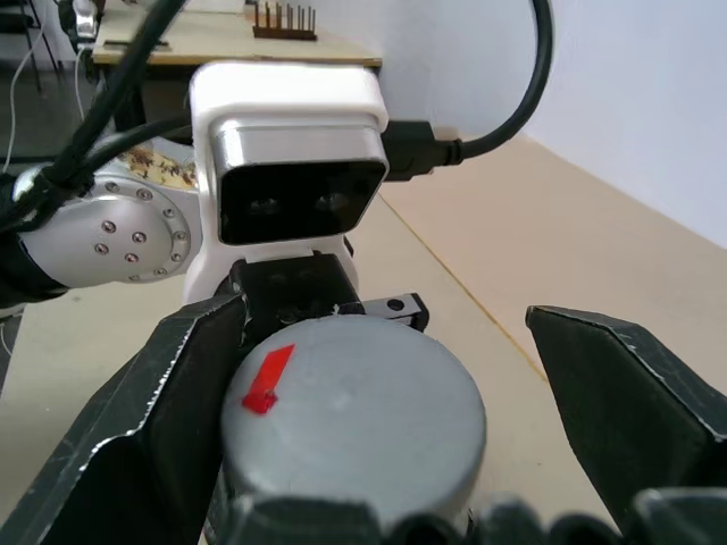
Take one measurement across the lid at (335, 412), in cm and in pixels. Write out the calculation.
True size ≈ 4.7 cm
Opposite edges: (227, 390), (485, 444)
Size in the image = √((485 - 227)² + (444 - 390)²) = 264 px
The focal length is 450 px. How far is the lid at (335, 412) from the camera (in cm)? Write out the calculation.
Depth = focal length × true size / size in the image = 450 × 4.7 / 264 = 8.0 cm
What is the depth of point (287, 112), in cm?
10.7
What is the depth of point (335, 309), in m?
0.138
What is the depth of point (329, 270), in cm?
14.9
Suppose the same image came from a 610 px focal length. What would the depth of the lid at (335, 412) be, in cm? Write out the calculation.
Depth = focal length × true size / size in the image = 610 × 4.7 / 264 = 10.9 cm
